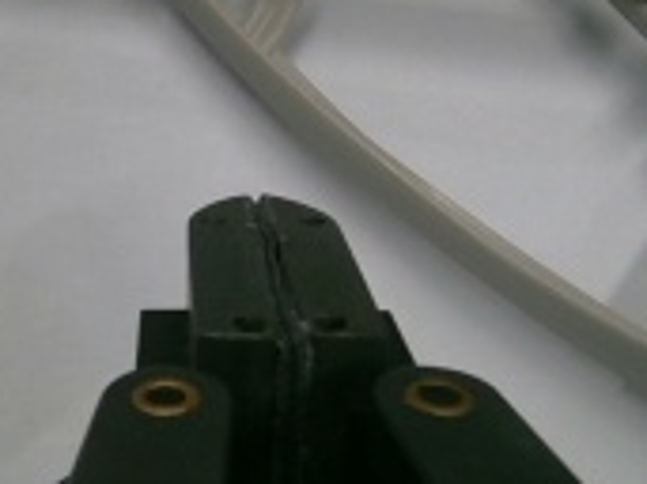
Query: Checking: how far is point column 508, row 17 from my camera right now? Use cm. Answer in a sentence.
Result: The picture puts point column 508, row 17 at a depth of 21 cm.
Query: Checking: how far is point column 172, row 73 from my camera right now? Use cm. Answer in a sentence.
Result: The picture puts point column 172, row 73 at a depth of 18 cm.
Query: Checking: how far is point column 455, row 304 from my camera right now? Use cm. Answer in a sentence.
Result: The picture puts point column 455, row 304 at a depth of 17 cm.
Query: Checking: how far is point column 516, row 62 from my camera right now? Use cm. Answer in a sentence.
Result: The picture puts point column 516, row 62 at a depth of 20 cm.
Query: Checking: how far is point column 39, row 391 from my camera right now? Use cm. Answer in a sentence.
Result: The picture puts point column 39, row 391 at a depth of 14 cm.
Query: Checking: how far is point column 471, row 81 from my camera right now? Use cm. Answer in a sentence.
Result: The picture puts point column 471, row 81 at a depth of 20 cm.
